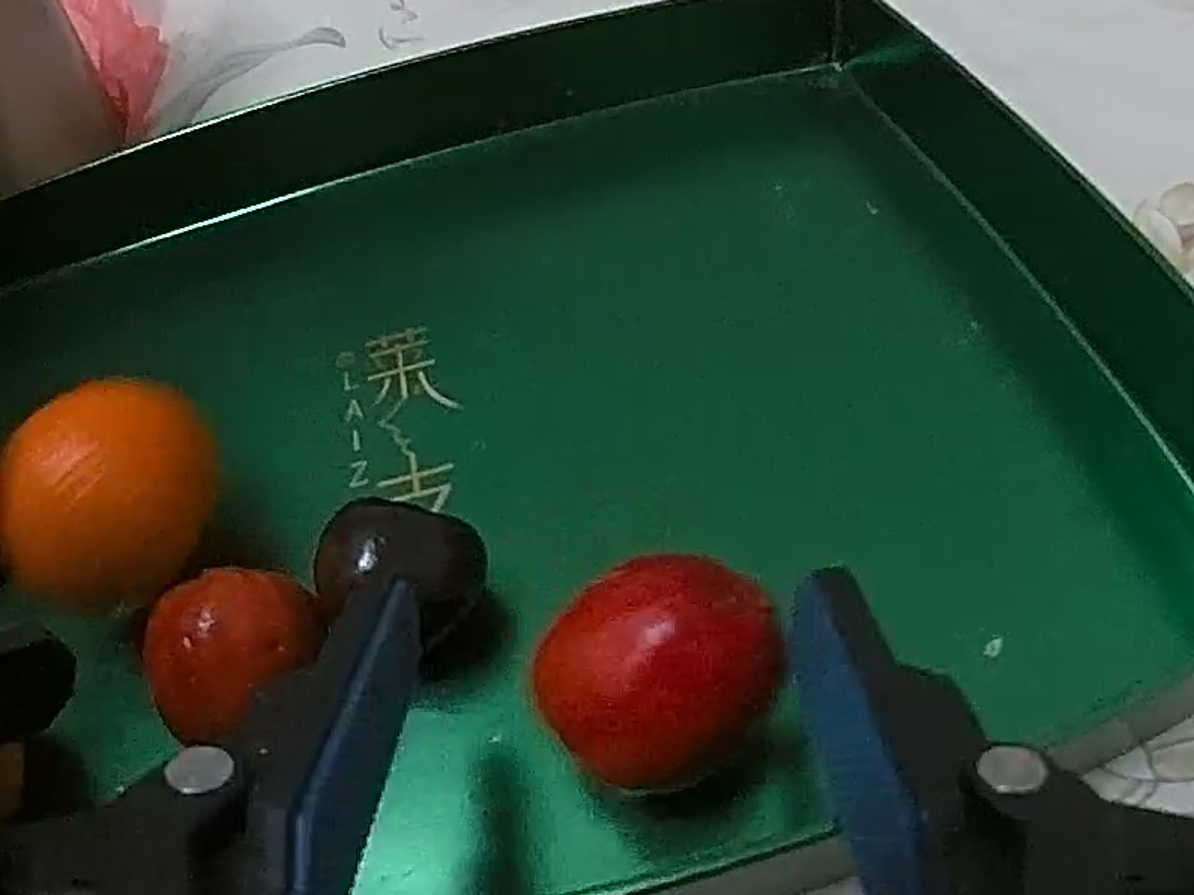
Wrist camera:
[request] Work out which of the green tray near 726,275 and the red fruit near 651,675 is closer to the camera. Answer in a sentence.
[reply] Depth-wise, of the green tray near 726,275 and the red fruit near 651,675, the nearer is the red fruit.
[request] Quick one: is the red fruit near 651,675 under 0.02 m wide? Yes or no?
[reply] No
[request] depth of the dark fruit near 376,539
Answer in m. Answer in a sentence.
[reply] From the lens, the dark fruit near 376,539 is about 0.143 m away.
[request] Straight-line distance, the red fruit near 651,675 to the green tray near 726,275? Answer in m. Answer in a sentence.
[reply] The red fruit near 651,675 and the green tray near 726,275 are 0.118 m apart.
